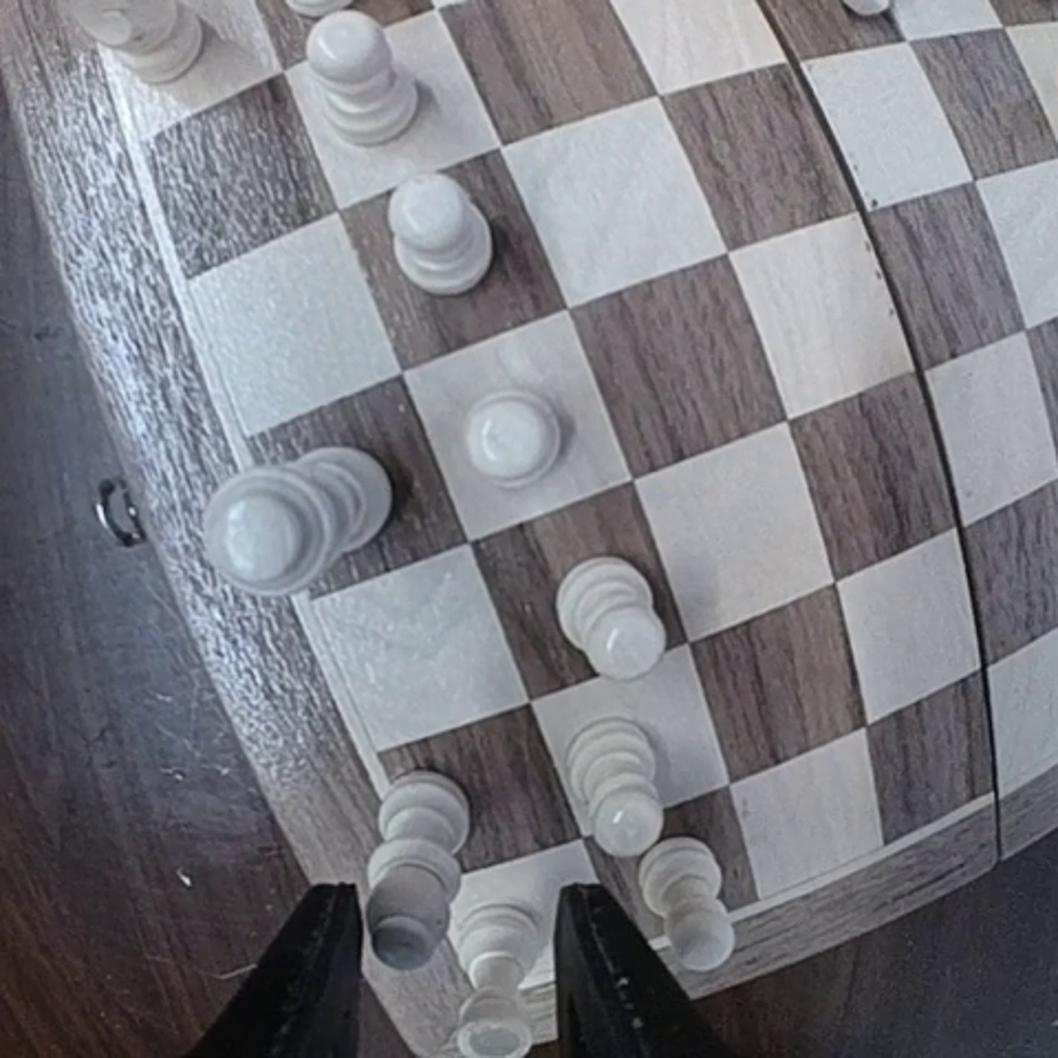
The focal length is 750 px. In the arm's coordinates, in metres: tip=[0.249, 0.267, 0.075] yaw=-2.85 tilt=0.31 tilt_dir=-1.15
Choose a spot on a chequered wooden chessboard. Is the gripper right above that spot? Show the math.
Chequered wooden chessboard: pixel (750, 373)
Going straight down, the gripper lands at: (460, 883)
Error right in the picture ~ 0.050 m
Error up in the picture ~ 0.076 m
Picture right, in the arm's axes = (cos(yaw), sin(yaw)) = (cos(-2.85), sin(-2.85)) = (-0.958, -0.287)
Picture up, in the arm's axes = (-sin(yaw), cos(yaw)) = (0.287, -0.958)
Move = error right * picture right + error up * picture up = 0.050 * (-0.958, -0.287) + 0.076 * (0.287, -0.958) = (-0.026, -0.087) m
New position = tip + move = (0.249, 0.267) + (-0.026, -0.087) = (0.223, 0.180) m
Length of the move = sqrt((-0.026)**2 + (-0.087)**2) = 0.091 m
Lined up (within 0.02 m)? 0.091 >= 0.02, so no
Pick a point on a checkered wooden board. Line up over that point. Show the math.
Checkered wooden board: pixel (986, 181)
Going straight down, the gripper lands at: (460, 883)
Error right in the picture ~ 0.105 m
Error up in the picture ~ 0.116 m
Picture right, in the arm's axes = (cos(yaw), sin(yaw)) = (cos(-2.85), sin(-2.85)) = (-0.958, -0.287)
Picture up, in the arm's axes = (-sin(yaw), cos(yaw)) = (0.287, -0.958)
Move = error right * picture right + error up * picture up = 0.105 * (-0.958, -0.287) + 0.116 * (0.287, -0.958) = (-0.067, -0.141) m
New position = tip + move = (0.249, 0.267) + (-0.067, -0.141) = (0.182, 0.126) m
Length of the move = sqrt((-0.067)**2 + (-0.141)**2) = 0.156 m
Lined up already (within 0.02 m)? 0.156 >= 0.02, so no
